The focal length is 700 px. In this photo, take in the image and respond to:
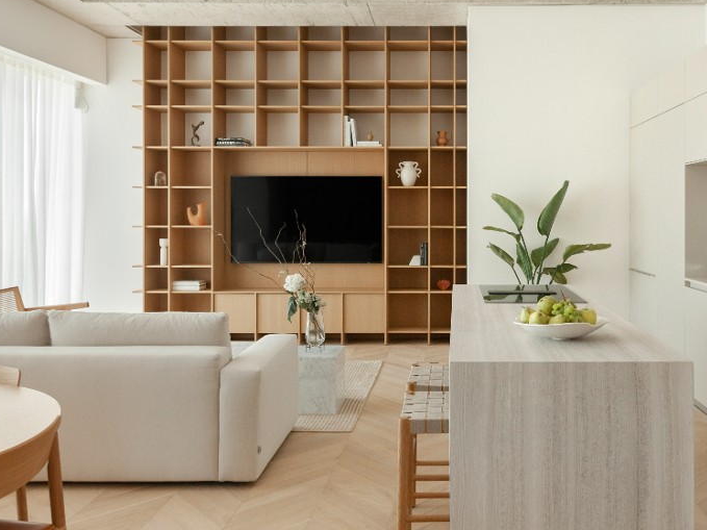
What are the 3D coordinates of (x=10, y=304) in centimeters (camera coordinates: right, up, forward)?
(-266, -32, 608)

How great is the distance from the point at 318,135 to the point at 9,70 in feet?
8.68

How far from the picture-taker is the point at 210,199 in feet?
24.0

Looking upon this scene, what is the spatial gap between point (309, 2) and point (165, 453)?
13.6 feet

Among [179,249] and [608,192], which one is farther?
[179,249]

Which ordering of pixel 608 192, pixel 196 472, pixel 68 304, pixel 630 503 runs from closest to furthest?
pixel 630 503 → pixel 196 472 → pixel 608 192 → pixel 68 304

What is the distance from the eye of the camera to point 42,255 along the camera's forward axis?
697cm

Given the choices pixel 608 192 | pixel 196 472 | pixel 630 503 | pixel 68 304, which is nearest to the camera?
pixel 630 503

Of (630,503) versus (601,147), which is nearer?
(630,503)

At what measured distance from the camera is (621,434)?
177 centimetres

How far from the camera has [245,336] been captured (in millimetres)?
7323

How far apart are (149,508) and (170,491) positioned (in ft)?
0.62

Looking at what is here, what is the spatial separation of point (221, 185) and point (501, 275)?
304cm

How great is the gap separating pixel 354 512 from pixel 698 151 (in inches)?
117

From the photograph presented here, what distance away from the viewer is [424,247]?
6.82m

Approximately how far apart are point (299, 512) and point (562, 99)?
4242 millimetres

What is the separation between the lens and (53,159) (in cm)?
718

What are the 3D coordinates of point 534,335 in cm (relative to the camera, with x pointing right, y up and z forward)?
(58, -23, 217)

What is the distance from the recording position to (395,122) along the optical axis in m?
7.12

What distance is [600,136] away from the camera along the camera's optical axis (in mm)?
5729

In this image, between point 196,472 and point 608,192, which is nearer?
point 196,472

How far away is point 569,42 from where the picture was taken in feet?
18.9

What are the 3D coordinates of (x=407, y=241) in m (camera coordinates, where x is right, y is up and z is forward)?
(0.57, 0.24, 7.15)
